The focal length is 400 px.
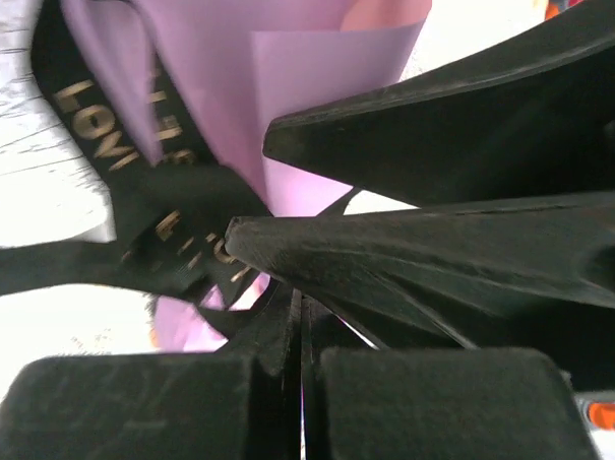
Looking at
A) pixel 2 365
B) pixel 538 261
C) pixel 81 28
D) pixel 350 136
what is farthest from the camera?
pixel 2 365

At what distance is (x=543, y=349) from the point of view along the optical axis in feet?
0.29

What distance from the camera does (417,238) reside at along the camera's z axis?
0.08 m

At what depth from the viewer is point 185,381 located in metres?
0.03

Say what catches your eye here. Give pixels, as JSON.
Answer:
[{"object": "black lettered fabric ribbon", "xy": [99, 142]}]

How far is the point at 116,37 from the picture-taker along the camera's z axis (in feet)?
0.55

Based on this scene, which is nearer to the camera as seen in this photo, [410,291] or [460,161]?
[410,291]

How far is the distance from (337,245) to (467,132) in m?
0.05

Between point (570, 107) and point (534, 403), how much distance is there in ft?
0.28

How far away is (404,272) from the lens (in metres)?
0.09

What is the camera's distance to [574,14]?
0.295ft

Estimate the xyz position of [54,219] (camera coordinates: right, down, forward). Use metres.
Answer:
(-0.122, -0.005, 0.188)

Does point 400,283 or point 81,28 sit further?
point 81,28

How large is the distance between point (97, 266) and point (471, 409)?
0.22 metres

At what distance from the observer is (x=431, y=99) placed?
0.317ft

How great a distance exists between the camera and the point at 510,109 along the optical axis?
0.312 ft

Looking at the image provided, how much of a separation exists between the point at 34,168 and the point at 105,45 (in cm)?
6.4

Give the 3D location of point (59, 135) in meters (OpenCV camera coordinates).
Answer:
(-0.114, -0.043, 0.179)
